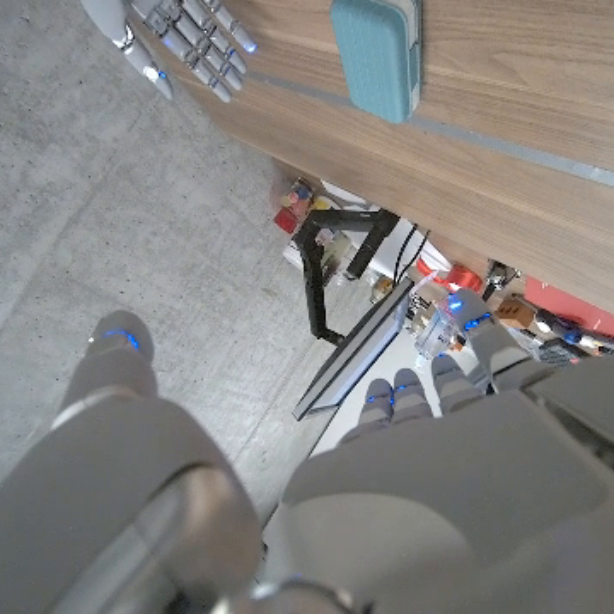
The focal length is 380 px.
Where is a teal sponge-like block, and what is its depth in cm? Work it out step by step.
Position in the image: (377, 50)
Endpoints: (341, 61), (420, 61)
Apparent size = 420 - 341 = 79 px
Actual size ~ 7.7 cm
Distance = focal length * actual size / apparent size = 380 * 7.7 / 79 = 37.0 cm
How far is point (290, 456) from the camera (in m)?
2.350
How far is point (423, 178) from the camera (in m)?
0.568
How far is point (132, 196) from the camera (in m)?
0.942
